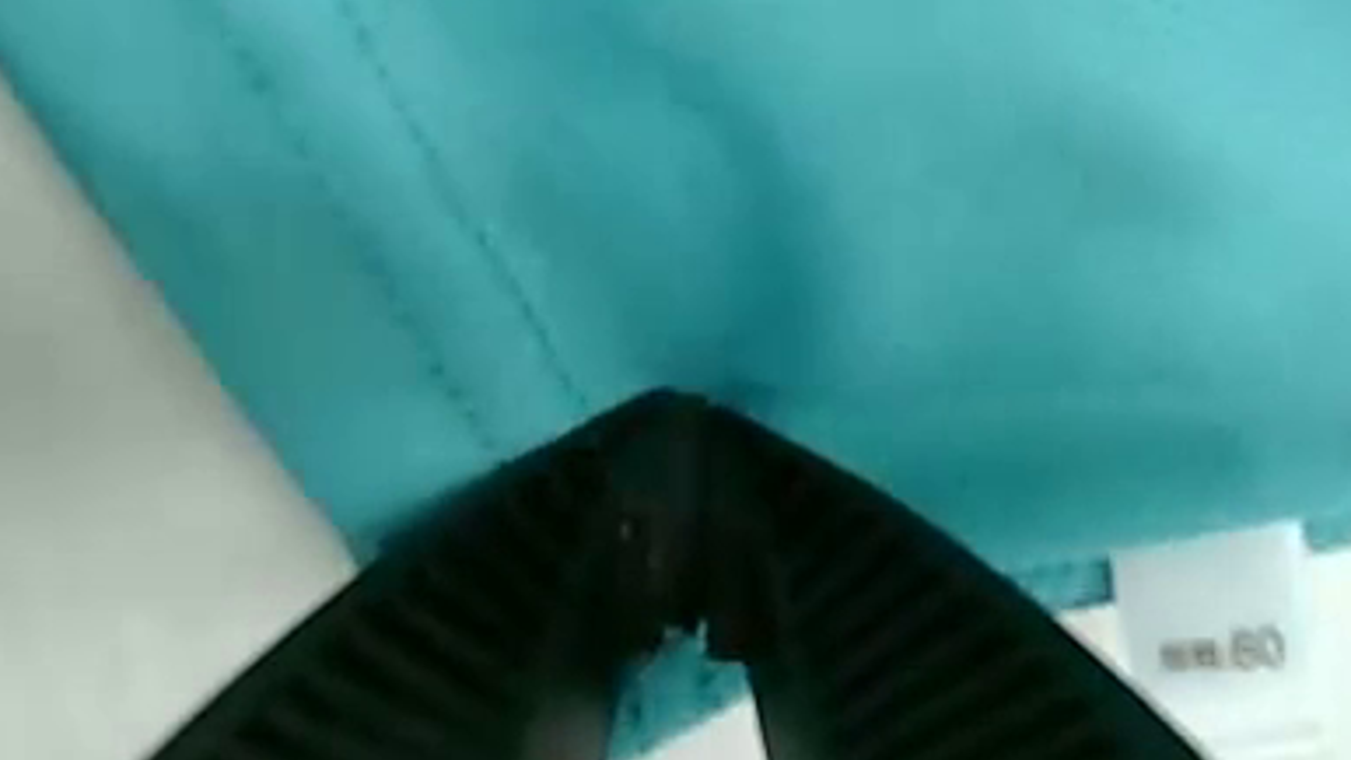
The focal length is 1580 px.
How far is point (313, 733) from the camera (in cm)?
9.1
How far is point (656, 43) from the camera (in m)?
0.112
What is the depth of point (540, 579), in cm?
10.7
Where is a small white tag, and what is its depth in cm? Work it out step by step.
Pixel: (1212, 611)
Opposite edges: (1126, 651), (1307, 636)
Apparent span = sqrt((1307 - 1126)**2 + (651 - 636)**2) = 182 px
Physical span ~ 1.4 cm
Distance from the camera = focal length * physical span / apparent span = 1580 * 1.4 / 182 = 12.2 cm
